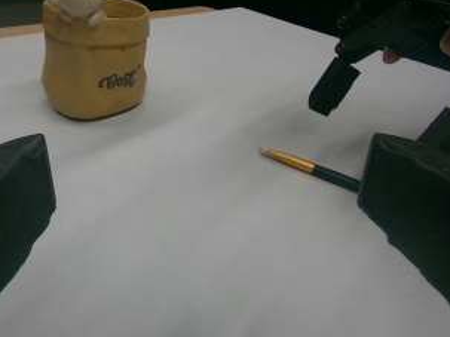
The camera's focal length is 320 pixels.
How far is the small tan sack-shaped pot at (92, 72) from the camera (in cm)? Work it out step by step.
Physical size ≈ 7.1 cm
Opposite edges: (47, 56), (143, 58)
Size in the image = sqrt((143 - 47)^2 + (58 - 56)^2) = 96 px
Distance = focal length * physical size / size in the image = 320 * 7.1 / 96 = 23.7 cm
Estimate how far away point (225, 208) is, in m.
0.20
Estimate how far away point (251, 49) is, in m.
0.45
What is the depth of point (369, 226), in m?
0.20
